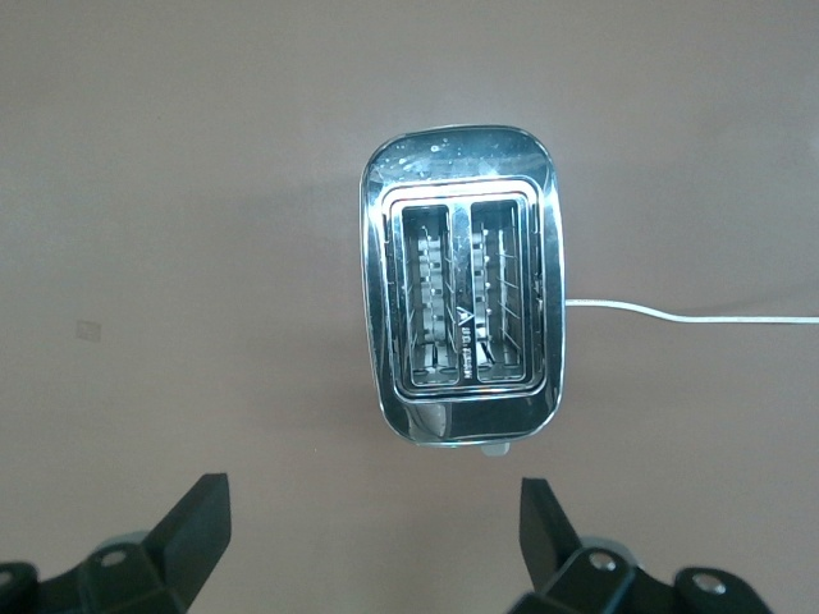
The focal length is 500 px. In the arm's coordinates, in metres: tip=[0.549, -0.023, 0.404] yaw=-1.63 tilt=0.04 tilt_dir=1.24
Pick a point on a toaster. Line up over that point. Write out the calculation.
Toaster: pixel (461, 314)
Spot straight below the gripper: (408, 353)
Error right in the picture ≈ 0.041 m
Error up in the picture ≈ 0.032 m
Picture right, in the arm's axes = (cos(yaw), sin(yaw)) = (cos(-1.63), sin(-1.63)) = (-0.059, -0.998)
Picture up, in the arm's axes = (-sin(yaw), cos(yaw)) = (0.998, -0.059)
Move = error right × picture right + error up × picture up = 0.041 × (-0.059, -0.998) + 0.032 × (0.998, -0.059) = (0.030, -0.043) m
Target = tip + move = (0.549, -0.023) + (0.030, -0.043) = (0.579, -0.066) m
Distance to move = √(0.030² + (-0.043)²) = 0.052 m
Already lined up (within 0.02 m)? 0.052 ≥ 0.02, so no
